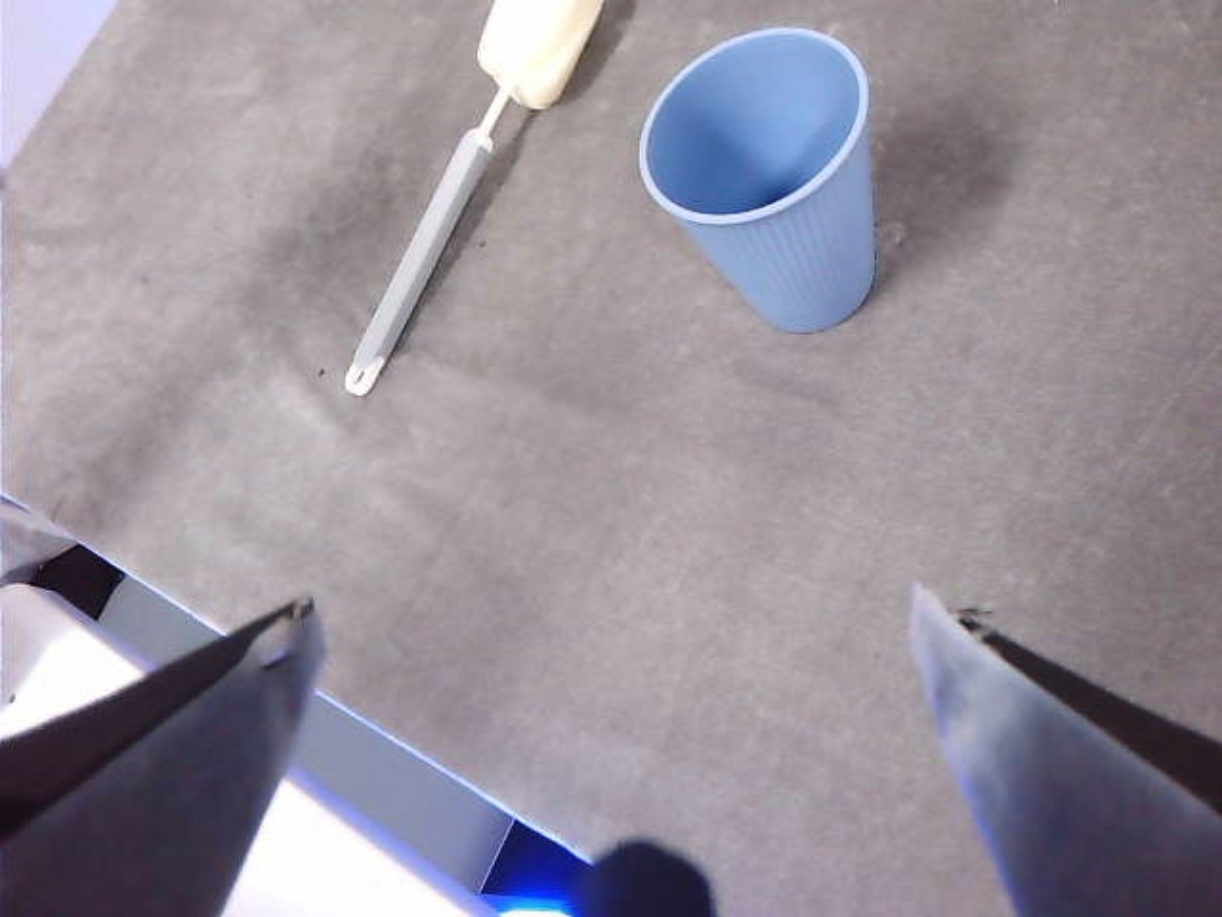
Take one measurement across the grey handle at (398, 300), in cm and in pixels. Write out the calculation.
True span ≈ 16.4 cm
Opposite edges: (353, 392), (482, 134)
Span in pixels = √((482 - 353)² + (392 - 134)²) = 288 px
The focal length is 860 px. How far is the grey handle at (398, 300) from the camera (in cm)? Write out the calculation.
Depth = focal length · true span / span in pixels = 860 · 16.4 / 288 = 49.0 cm
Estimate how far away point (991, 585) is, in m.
0.320
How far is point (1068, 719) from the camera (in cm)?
8.7
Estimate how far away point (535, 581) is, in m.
0.397
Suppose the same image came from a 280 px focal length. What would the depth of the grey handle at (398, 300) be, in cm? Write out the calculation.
Depth = focal length · true span / span in pixels = 280 · 16.4 / 288 = 15.9 cm
